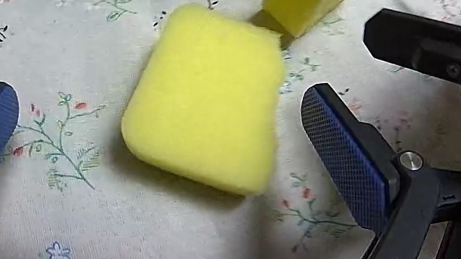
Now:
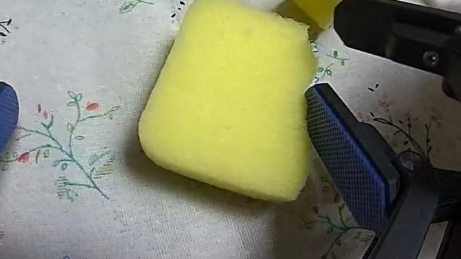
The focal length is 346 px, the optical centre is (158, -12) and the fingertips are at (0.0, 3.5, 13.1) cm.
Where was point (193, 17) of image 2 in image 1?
[174, 25]
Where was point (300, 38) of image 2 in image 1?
[272, 45]
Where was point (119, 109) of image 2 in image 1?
[105, 108]
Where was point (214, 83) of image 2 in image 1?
[191, 86]
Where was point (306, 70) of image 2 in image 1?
[277, 75]
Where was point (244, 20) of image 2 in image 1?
[220, 28]
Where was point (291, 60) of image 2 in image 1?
[263, 65]
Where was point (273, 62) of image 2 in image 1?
[246, 67]
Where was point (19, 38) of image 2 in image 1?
[15, 44]
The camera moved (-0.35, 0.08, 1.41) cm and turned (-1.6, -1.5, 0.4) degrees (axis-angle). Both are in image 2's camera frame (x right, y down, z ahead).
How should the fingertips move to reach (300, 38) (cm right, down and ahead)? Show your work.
Match in image 1: (272, 45)
Lens distortion: too large to triangulate
Estimated depth ≈ 12.0 cm
Right of the camera ≈ 5.3 cm
Down from the camera ≈ 1.9 cm
Offset = (right, down, depth) − fingertips = (5.3, 1.9, 12.0) − (0.0, 3.5, 13.1) = (5.3, -1.6, -1.1) cm
Would the fingertips close on that exact spot? no
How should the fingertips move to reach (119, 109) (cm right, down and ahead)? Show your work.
Match in image 1: (105, 108)
Lens distortion: too large to triangulate
Estimated depth ≈ 12.5 cm
Right of the camera ≈ -1.5 cm
Down from the camera ≈ 4.6 cm
Offset = (right, down, depth) − fingertips = (-1.5, 4.6, 12.5) − (0.0, 3.5, 13.1) = (-1.5, 1.1, -0.6) cm
Would the fingertips close on that exact spot? yes
